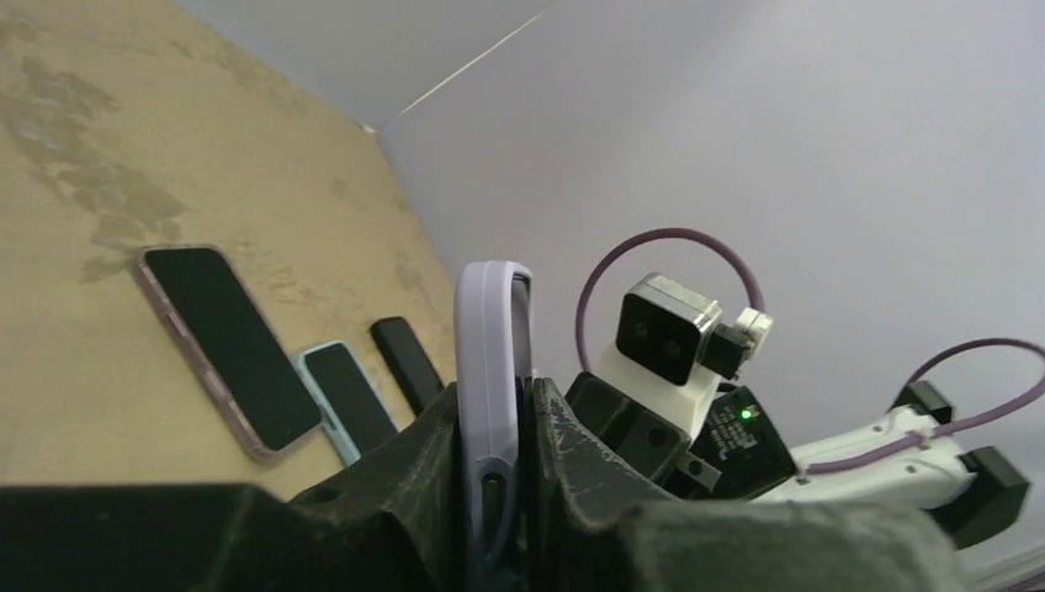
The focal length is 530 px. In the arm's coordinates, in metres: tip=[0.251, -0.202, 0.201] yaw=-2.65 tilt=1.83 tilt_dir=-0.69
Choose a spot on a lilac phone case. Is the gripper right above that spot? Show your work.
Lilac phone case: pixel (491, 358)
Spot straight below the gripper: below the image
Offset right in the image: about -0.023 m
Offset up in the image: about -0.034 m (measured in the arm's xy plane; from this camera angle, the point appears above the landing spot)
Image right, in the arm's axes = (cos(yaw), sin(yaw)) = (cos(-2.65), sin(-2.65)) = (-0.882, -0.472)
Image up, in the arm's axes = (-sin(yaw), cos(yaw)) = (0.472, -0.882)
Move = offset right * image right + offset up * image up = -0.023 * (-0.882, -0.472) + (-0.034) * (0.472, -0.882) = (0.004, 0.041) m
New position = tip + move = (0.251, -0.202) + (0.004, 0.041) = (0.255, -0.161) m
Distance to move = sqrt(0.004^2 + 0.041^2) = 0.041 m
Lined up (within 0.02 m)? 0.041 >= 0.02, so no
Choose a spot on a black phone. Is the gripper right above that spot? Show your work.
Black phone: pixel (408, 360)
Spot straight below the gripper: below the image
Offset right in the image: about 0.077 m
Offset up in the image: about 0.356 m
Image right, in the arm's axes = (cos(yaw), sin(yaw)) = (cos(-2.65), sin(-2.65)) = (-0.882, -0.472)
Image up, in the arm's axes = (-sin(yaw), cos(yaw)) = (0.472, -0.882)
Move = offset right * image right + offset up * image up = 0.077 * (-0.882, -0.472) + 0.356 * (0.472, -0.882) = (0.100, -0.350) m
New position = tip + move = (0.251, -0.202) + (0.100, -0.350) = (0.351, -0.552) m
Distance to move = sqrt(0.100^2 + (-0.350)^2) = 0.364 m
Lined up (within 0.02 m)? 0.364 >= 0.02, so no
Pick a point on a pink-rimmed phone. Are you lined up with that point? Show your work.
Pink-rimmed phone: pixel (227, 349)
Spot straight below the gripper: below the image
Offset right in the image: about -0.045 m
Offset up in the image: about 0.169 m
Image right, in the arm's axes = (cos(yaw), sin(yaw)) = (cos(-2.65), sin(-2.65)) = (-0.882, -0.472)
Image up, in the arm's axes = (-sin(yaw), cos(yaw)) = (0.472, -0.882)
Move = offset right * image right + offset up * image up = -0.045 * (-0.882, -0.472) + 0.169 * (0.472, -0.882) = (0.119, -0.128) m
New position = tip + move = (0.251, -0.202) + (0.119, -0.128) = (0.370, -0.330) m
Distance to move = sqrt(0.119^2 + (-0.128)^2) = 0.175 m
Lined up (within 0.02 m)? 0.175 >= 0.02, so no
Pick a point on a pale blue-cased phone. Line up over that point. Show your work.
Pale blue-cased phone: pixel (348, 397)
Spot straight below the gripper: below the image
Offset right in the image: about 0.041 m
Offset up in the image: about 0.232 m
Image right, in the arm's axes = (cos(yaw), sin(yaw)) = (cos(-2.65), sin(-2.65)) = (-0.882, -0.472)
Image up, in the arm's axes = (-sin(yaw), cos(yaw)) = (0.472, -0.882)
Move = offset right * image right + offset up * image up = 0.041 * (-0.882, -0.472) + 0.232 * (0.472, -0.882) = (0.073, -0.224) m
New position = tip + move = (0.251, -0.202) + (0.073, -0.224) = (0.324, -0.426) m
Distance to move = sqrt(0.073^2 + (-0.224)^2) = 0.236 m
Already lined up (within 0.02 m)? 0.236 >= 0.02, so no
